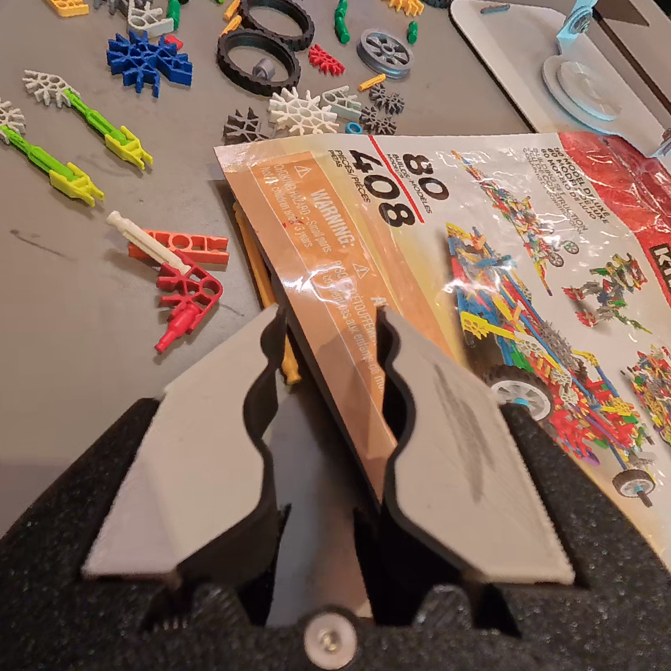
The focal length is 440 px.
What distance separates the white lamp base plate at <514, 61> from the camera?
0.358 metres
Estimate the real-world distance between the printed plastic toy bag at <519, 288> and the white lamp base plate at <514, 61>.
0.230 metres
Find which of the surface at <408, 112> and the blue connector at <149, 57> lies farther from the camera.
The surface at <408, 112>
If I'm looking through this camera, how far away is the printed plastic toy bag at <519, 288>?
0.233 metres
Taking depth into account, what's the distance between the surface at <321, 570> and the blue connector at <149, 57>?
0.238 metres
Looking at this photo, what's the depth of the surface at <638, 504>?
0.189 metres
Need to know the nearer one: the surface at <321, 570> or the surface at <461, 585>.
The surface at <461, 585>
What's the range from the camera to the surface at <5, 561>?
0.061 metres
